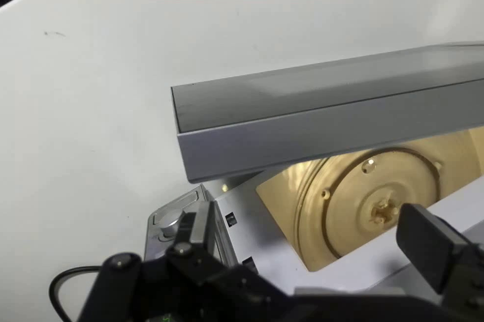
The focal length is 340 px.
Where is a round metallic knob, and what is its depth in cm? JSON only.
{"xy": [170, 221], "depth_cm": 35.0}
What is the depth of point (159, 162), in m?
0.42
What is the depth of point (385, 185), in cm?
44.9
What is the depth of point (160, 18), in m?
0.37
